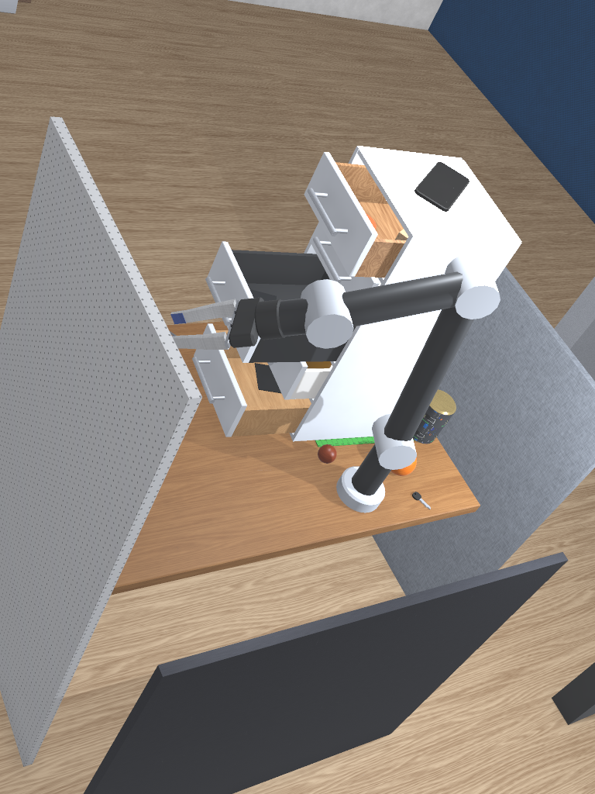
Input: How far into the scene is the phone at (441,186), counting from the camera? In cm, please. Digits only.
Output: 180
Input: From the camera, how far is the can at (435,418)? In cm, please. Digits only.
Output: 213
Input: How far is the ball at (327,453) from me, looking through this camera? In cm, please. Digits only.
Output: 201
